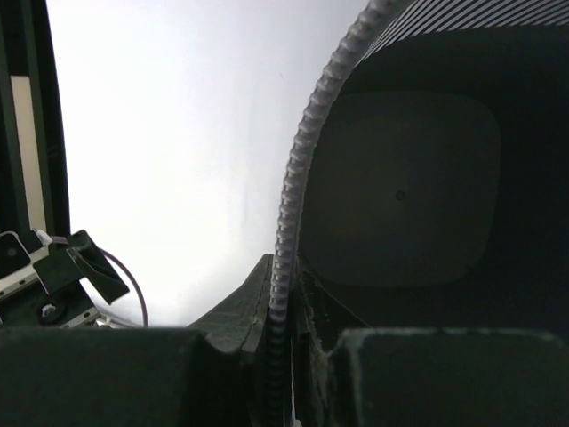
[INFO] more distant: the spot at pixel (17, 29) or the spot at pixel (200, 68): The spot at pixel (17, 29)
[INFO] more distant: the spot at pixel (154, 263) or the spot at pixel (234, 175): The spot at pixel (154, 263)
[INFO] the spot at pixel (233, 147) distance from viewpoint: 26in
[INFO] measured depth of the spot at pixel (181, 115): 27in
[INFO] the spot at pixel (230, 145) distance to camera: 26in
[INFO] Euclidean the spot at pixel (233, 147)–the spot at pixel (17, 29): 66in
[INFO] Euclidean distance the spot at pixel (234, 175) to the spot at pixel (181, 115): 5in
